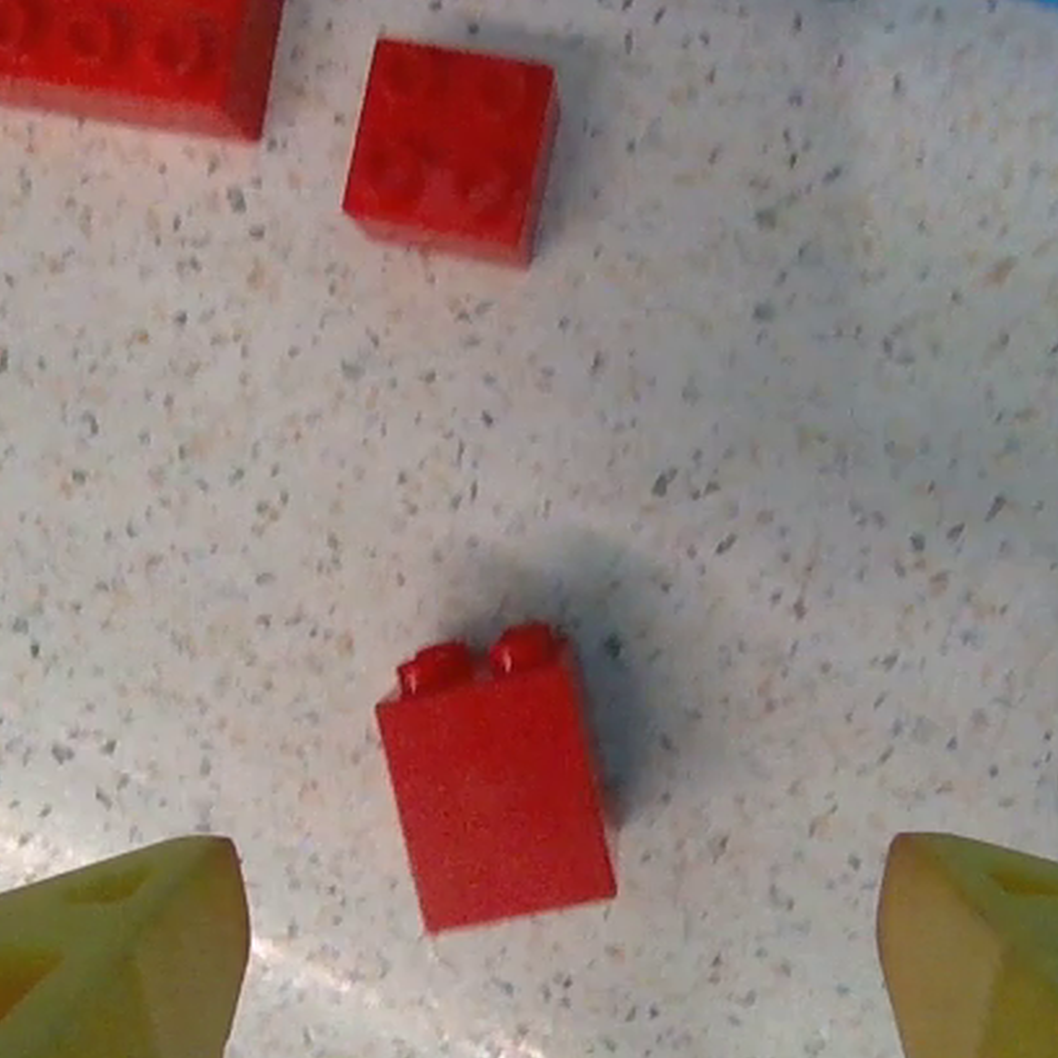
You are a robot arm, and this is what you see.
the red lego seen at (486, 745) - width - 1.2 inches
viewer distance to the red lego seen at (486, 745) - 6.3 inches
